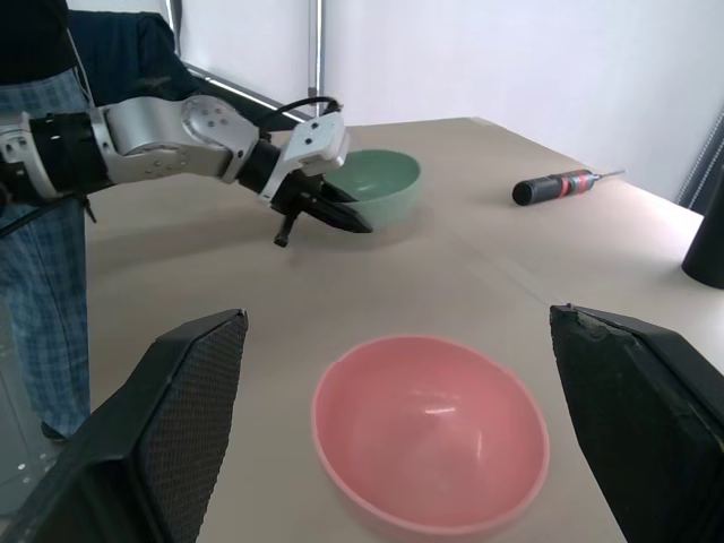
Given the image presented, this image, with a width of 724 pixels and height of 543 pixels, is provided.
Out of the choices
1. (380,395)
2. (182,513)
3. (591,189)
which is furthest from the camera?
(591,189)

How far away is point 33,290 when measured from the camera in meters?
0.757

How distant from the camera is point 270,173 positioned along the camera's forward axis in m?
0.410

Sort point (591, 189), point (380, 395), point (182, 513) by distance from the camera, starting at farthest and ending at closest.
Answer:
point (591, 189) → point (380, 395) → point (182, 513)

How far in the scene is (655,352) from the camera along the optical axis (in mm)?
70

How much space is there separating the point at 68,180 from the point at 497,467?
0.376 metres

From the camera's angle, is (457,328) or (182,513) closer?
(182,513)

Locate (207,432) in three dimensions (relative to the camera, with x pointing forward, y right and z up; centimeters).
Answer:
(7.7, -2.6, -2.7)

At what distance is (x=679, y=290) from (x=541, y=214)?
184 mm

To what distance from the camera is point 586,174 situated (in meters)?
0.648

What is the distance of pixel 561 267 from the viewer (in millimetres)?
486

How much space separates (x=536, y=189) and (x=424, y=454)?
1.396 ft

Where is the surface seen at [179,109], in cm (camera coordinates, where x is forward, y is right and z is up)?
(37.2, -15.1, 14.0)

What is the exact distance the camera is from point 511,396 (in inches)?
11.08

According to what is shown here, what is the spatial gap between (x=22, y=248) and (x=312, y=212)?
55.8cm

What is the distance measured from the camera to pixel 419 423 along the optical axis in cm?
30.4

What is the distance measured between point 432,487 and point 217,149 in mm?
308

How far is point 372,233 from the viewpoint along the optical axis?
0.509 metres

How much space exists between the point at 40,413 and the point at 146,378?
1.056 m

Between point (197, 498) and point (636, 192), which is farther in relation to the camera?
point (636, 192)

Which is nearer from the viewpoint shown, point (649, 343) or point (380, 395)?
point (649, 343)

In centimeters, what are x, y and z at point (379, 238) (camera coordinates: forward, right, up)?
(50.3, 2.4, 4.1)

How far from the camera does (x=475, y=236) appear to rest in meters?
0.527
